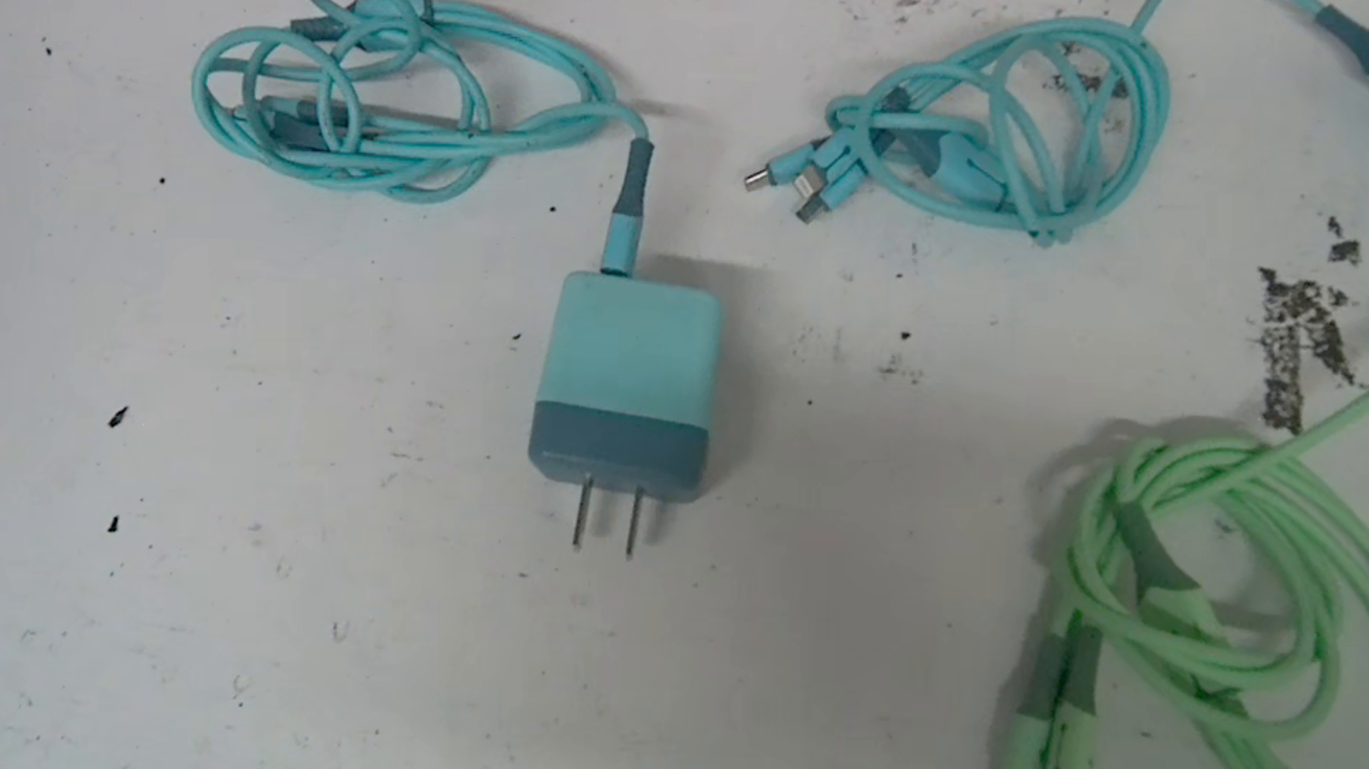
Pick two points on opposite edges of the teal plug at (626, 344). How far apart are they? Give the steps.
True size ≈ 4.0 cm
Edge pixels: (552, 330), (717, 363)
Size in the image = sqrt((717 - 552)^2 + (363 - 330)^2) = 168 px
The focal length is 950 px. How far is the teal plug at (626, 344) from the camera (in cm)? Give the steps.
Distance = focal length * true size / size in the image = 950 * 4.0 / 168 = 22.6 cm
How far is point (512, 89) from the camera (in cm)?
29.8
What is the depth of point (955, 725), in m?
0.22
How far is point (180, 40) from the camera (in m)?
0.31
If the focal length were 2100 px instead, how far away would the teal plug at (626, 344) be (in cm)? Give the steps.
Distance = focal length * true size / size in the image = 2100 * 4.0 / 168 = 50.0 cm
